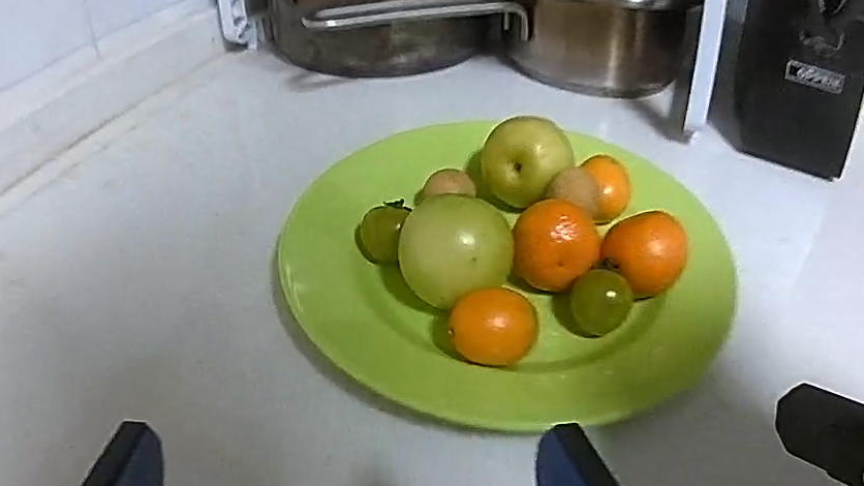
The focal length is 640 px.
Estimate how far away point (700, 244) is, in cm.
28.3
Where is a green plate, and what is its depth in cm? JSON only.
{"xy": [359, 313], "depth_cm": 27.1}
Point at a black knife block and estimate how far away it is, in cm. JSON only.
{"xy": [801, 85], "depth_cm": 32.7}
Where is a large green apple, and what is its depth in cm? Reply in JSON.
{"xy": [457, 239], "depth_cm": 25.4}
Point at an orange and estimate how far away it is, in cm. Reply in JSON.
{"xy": [554, 234], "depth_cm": 26.4}
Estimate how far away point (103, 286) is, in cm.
31.8
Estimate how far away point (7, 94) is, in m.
0.395
